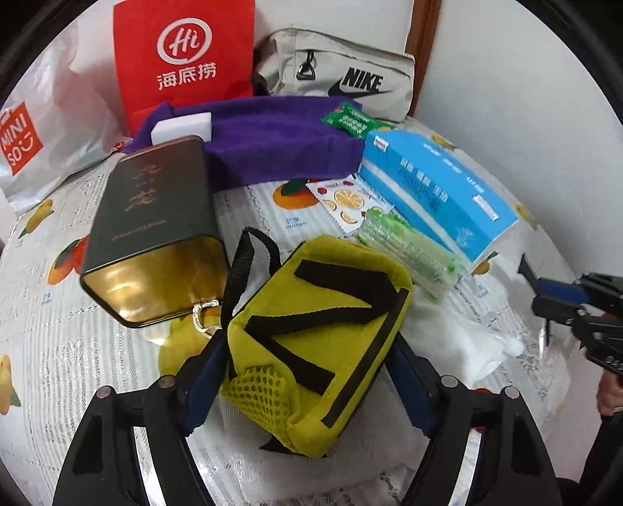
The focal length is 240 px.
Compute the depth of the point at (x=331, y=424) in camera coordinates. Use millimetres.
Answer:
68 millimetres.
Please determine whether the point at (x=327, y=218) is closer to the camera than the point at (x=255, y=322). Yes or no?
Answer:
No.
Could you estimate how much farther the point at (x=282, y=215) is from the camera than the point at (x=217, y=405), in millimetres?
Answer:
91 millimetres.
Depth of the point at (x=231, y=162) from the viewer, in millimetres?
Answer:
187 millimetres.
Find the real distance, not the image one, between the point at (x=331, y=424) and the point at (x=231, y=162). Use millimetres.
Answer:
203 millimetres.
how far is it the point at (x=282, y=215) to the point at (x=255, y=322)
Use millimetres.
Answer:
124 millimetres.
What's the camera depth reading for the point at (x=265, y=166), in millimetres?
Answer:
203 millimetres.
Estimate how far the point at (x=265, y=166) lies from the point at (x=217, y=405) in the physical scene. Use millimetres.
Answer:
194 millimetres.
